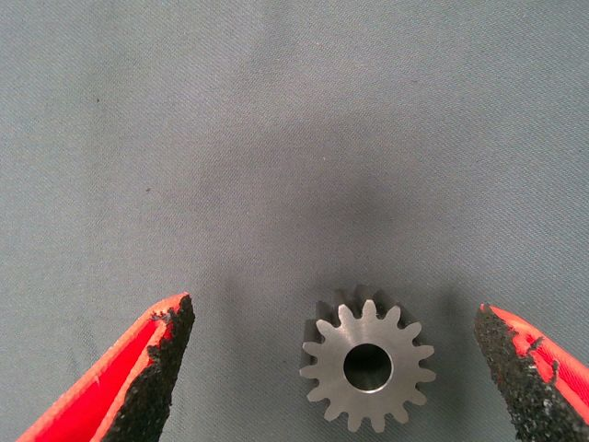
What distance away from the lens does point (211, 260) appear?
0.460 ft

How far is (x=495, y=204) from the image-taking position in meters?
0.136

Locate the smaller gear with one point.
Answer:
(368, 371)

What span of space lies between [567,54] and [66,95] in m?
0.192

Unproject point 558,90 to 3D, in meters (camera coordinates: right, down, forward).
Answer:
(0.097, -0.051, 0.134)

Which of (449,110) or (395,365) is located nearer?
(395,365)

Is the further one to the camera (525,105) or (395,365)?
(525,105)

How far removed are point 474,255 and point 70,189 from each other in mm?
159

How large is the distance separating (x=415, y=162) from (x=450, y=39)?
48mm

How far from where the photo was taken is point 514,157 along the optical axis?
0.443 ft

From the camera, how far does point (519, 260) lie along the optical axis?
13.7 cm

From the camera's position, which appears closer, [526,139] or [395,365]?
[395,365]

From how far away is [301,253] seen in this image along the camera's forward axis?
13.9 centimetres

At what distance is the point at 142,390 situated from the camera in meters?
0.067

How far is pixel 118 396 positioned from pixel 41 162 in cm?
11.6

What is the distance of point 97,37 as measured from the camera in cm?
13.7

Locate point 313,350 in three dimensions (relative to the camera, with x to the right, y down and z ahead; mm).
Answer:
(4, 40, 115)

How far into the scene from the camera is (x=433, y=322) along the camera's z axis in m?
0.138
